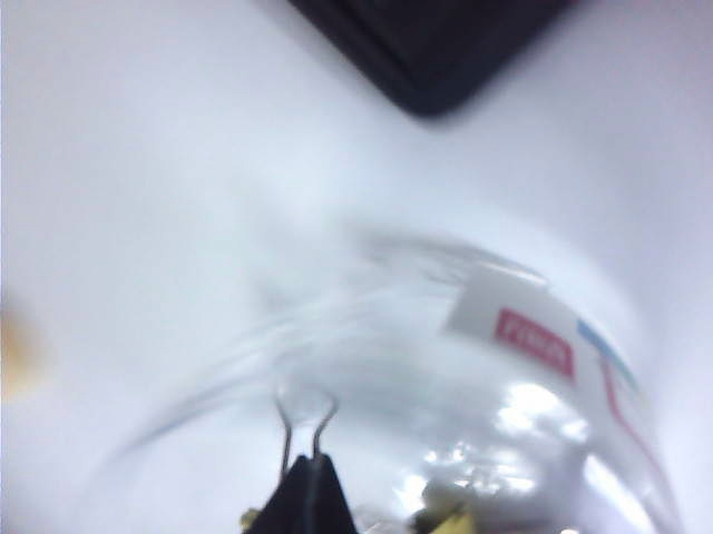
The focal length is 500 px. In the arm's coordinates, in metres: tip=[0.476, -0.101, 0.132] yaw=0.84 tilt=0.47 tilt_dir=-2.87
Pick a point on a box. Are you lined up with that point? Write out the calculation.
Box: pixel (524, 378)
Where the gripper would land: (394, 377)
Offset right in the image ~ 0.032 m
Offset up in the image ~ 0.006 m
Image right, in the arm's axes = (cos(yaw), sin(yaw)) = (cos(0.84), sin(0.84)) = (0.667, 0.745)
Image up, in the arm's axes = (-sin(yaw), cos(yaw)) = (-0.745, 0.667)
Move = offset right * image right + offset up * image up = 0.032 * (0.667, 0.745) + 0.006 * (-0.745, 0.667) = (0.017, 0.028) m
Target = tip + move = (0.476, -0.101) + (0.017, 0.028) = (0.493, -0.073) m
Distance to move = sqrt(0.017**2 + 0.028**2) = 0.033 m
Lined up (within 0.02 m)? 0.033 >= 0.02, so no
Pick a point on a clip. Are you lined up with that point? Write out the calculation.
Clip: pixel (306, 421)
Where the gripper would land: (394, 377)
Offset right in the image ~ -0.027 m
Offset up in the image ~ -0.021 m
Image right, in the arm's axes = (cos(yaw), sin(yaw)) = (cos(0.84), sin(0.84)) = (0.667, 0.745)
Image up, in the arm's axes = (-sin(yaw), cos(yaw)) = (-0.745, 0.667)
Move = offset right * image right + offset up * image up = -0.027 * (0.667, 0.745) + (-0.021) * (-0.745, 0.667) = (-0.002, -0.034) m
Target = tip + move = (0.476, -0.101) + (-0.002, -0.034) = (0.474, -0.135) m
Distance to move = sqrt((-0.002)**2 + (-0.034)**2) = 0.034 m
Lined up (within 0.02 m)? 0.034 >= 0.02, so no
